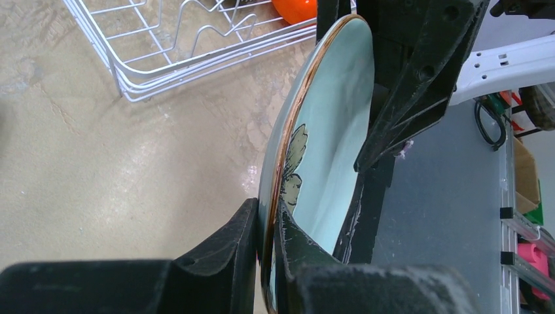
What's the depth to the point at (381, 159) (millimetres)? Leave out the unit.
509
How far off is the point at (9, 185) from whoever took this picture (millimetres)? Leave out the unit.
251
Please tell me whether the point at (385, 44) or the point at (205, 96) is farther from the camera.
point at (205, 96)
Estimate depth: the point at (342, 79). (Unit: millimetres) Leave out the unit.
174
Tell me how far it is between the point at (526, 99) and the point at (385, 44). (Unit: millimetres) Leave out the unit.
1853
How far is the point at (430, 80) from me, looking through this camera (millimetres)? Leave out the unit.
161
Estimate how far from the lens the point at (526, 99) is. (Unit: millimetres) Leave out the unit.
1514
